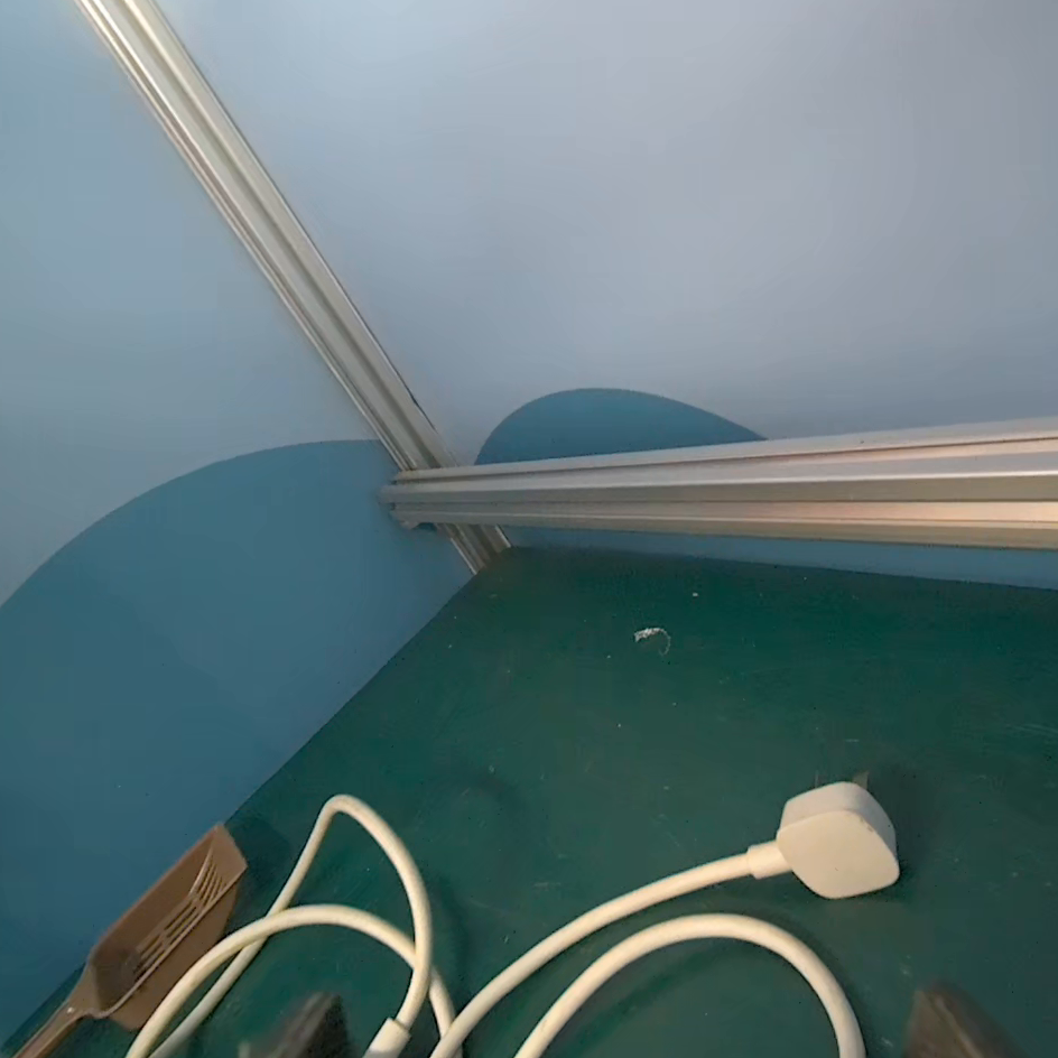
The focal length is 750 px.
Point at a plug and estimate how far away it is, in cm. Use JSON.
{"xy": [832, 842], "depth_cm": 25.5}
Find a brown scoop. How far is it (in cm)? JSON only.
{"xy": [159, 954], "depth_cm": 46.8}
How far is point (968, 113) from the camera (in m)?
0.252
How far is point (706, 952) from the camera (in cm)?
27.6
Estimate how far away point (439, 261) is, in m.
0.497
